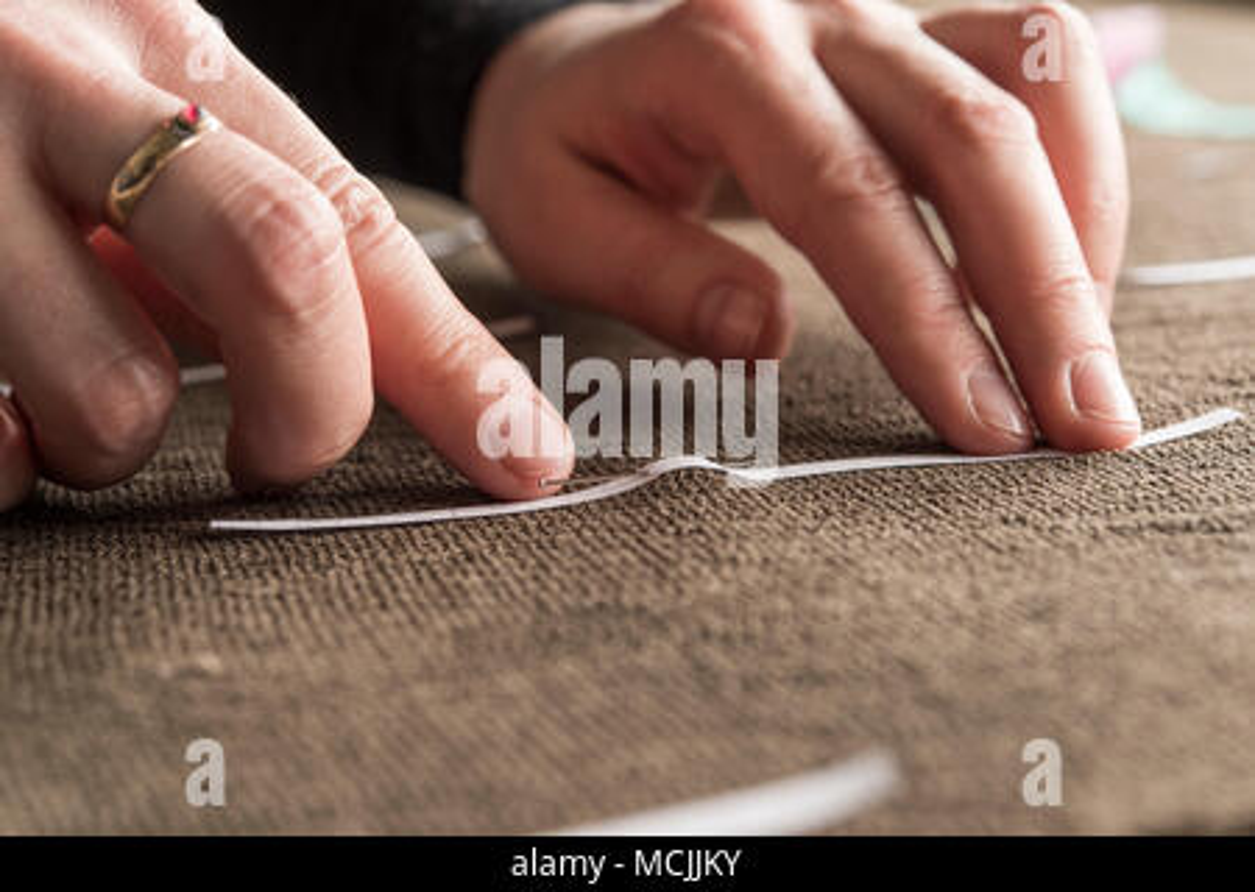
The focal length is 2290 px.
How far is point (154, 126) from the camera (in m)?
0.305
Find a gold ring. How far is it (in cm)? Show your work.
Pixel: (154, 160)
Opposite edges: (107, 218), (202, 110)
Apparent size = sqrt((202 - 107)^2 + (218 - 110)^2) = 144 px
Real size: about 1.9 cm
Depth = focal length * real size / apparent size = 2290 * 1.9 / 144 = 30.2 cm
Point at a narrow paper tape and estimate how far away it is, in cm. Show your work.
Pixel: (695, 461)
Opposite edges: (210, 528), (1231, 419)
Apparent size = sqrt((1231 - 210)^2 + (528 - 419)^2) = 1027 px
Real size: about 14.5 cm
Depth = focal length * real size / apparent size = 2290 * 14.5 / 1027 = 32.3 cm
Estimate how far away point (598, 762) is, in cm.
24.5
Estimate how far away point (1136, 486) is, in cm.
30.8
